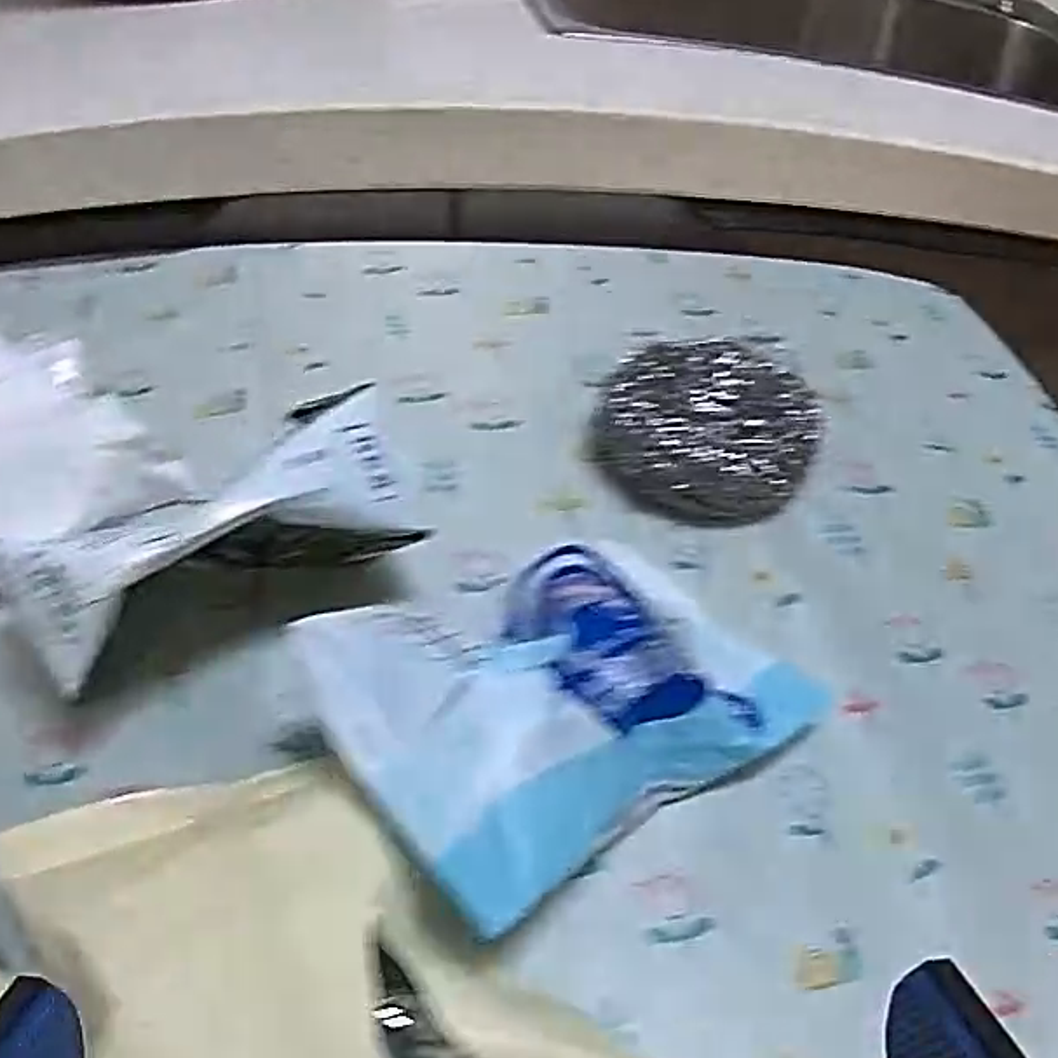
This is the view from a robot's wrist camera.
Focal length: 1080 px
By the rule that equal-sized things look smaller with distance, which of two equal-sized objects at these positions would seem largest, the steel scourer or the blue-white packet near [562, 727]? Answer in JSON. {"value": "the blue-white packet"}
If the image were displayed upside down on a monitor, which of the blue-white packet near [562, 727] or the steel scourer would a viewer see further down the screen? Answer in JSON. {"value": "the steel scourer"}
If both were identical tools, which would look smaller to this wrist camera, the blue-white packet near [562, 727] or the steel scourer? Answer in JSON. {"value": "the steel scourer"}
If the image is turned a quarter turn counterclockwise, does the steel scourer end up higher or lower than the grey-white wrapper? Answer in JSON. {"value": "higher"}
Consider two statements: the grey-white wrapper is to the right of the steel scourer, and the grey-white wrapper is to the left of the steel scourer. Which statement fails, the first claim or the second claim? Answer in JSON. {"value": "the first claim"}
